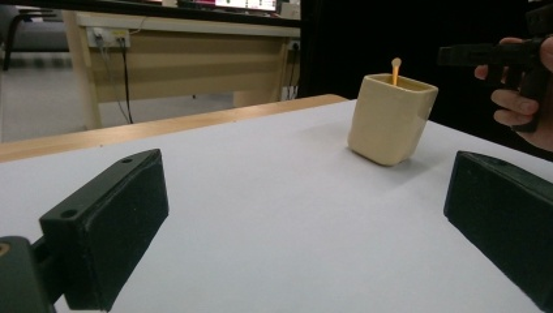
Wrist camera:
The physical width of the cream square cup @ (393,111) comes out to 9 cm.
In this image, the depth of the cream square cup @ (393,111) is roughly 36 cm.
